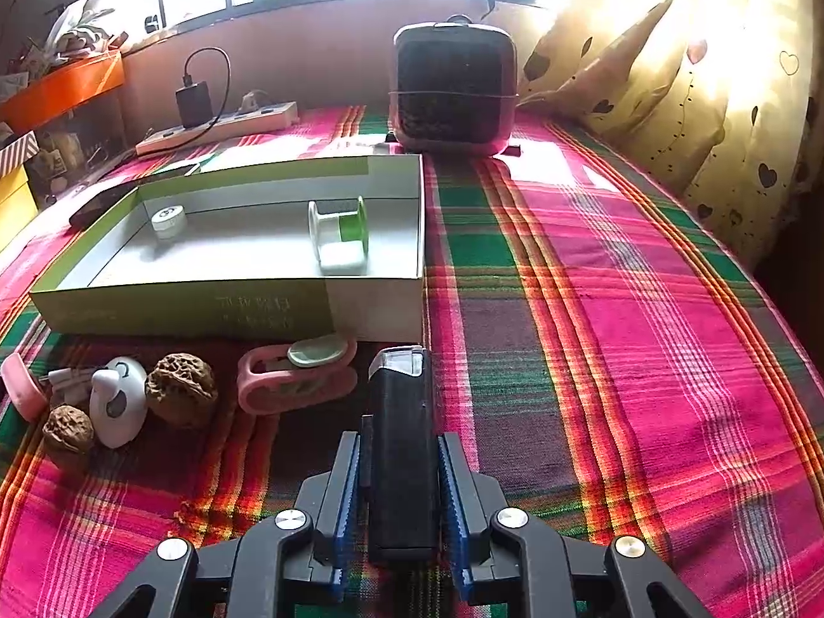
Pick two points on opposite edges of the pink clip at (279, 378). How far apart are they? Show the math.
Physical span ≈ 4.7 cm
Opposite edges: (237, 382), (356, 373)
Apparent span = √((356 − 237)² + (382 − 373)²) = 119 px
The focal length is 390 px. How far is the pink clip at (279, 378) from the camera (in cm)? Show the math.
Depth = focal length × physical span / apparent span = 390 × 4.7 / 119 = 15.4 cm
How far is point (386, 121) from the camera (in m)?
0.454
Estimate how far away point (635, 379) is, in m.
0.156
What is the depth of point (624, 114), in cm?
48.3
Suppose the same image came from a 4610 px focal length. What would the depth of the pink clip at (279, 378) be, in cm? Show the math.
Depth = focal length × physical span / apparent span = 4610 × 4.7 / 119 = 182.1 cm
